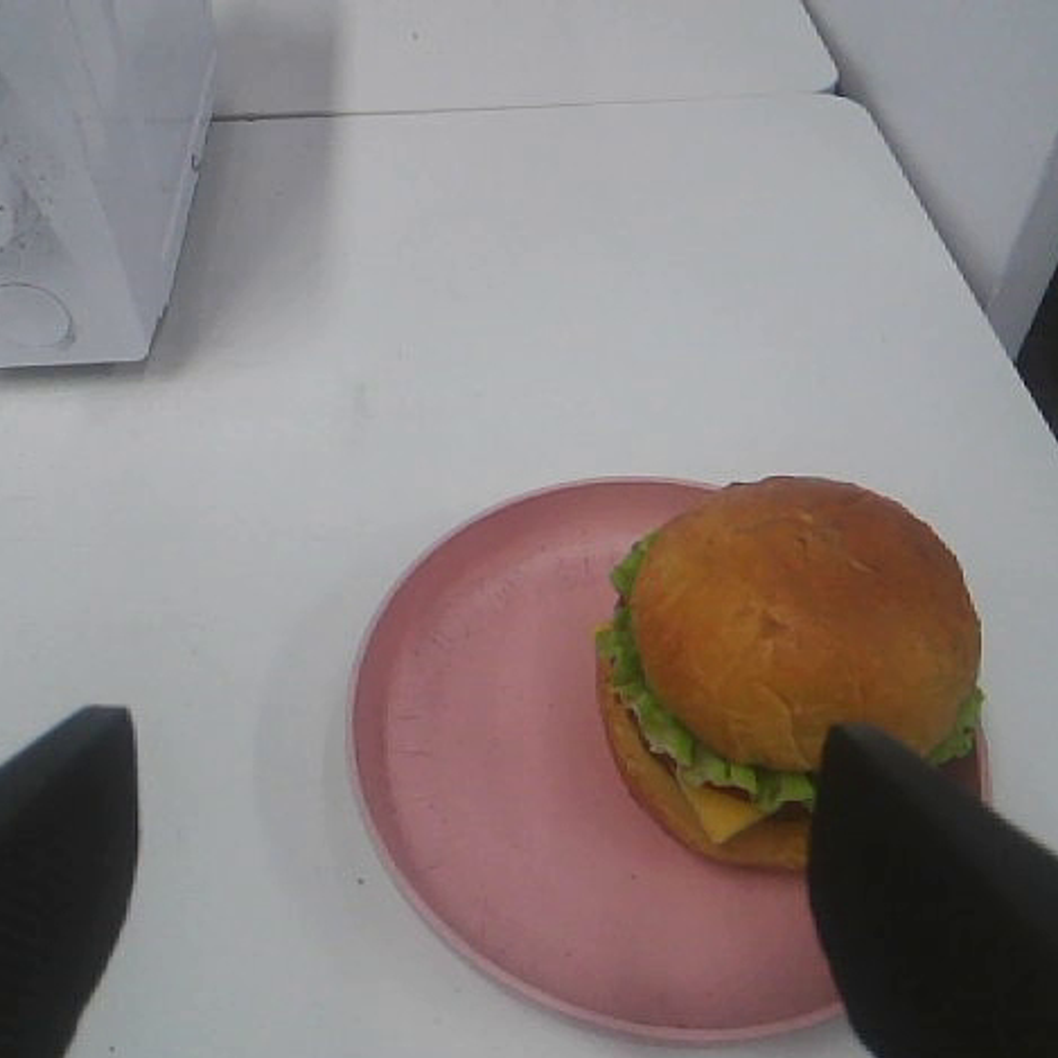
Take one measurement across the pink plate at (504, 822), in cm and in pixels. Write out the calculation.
True size ≈ 19.0 cm
Edge pixels: (496, 510), (634, 1031)
Size in the image = √((634 − 496)² + (1031 − 510)²) = 539 px
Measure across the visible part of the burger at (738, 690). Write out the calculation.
True size ≈ 12.1 cm
Edge pixels: (622, 771), (947, 547)
Size in the image = √((947 − 622)² + (771 − 547)²) = 395 px
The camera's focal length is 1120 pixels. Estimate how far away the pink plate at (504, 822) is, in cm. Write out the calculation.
Depth = focal length × true size ÷ size in the image = 1120 × 19.0 ÷ 539 = 39.5 cm
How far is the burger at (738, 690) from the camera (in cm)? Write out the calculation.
Depth = focal length × true size ÷ size in the image = 1120 × 12.1 ÷ 395 = 34.3 cm
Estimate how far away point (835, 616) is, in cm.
31.0
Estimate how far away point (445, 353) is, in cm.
54.2
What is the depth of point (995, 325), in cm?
57.9
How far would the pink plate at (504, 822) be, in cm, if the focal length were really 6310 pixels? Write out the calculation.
Depth = focal length × true size ÷ size in the image = 6310 × 19.0 ÷ 539 = 222.4 cm
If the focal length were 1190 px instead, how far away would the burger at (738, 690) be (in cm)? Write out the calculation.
Depth = focal length × true size ÷ size in the image = 1190 × 12.1 ÷ 395 = 36.5 cm
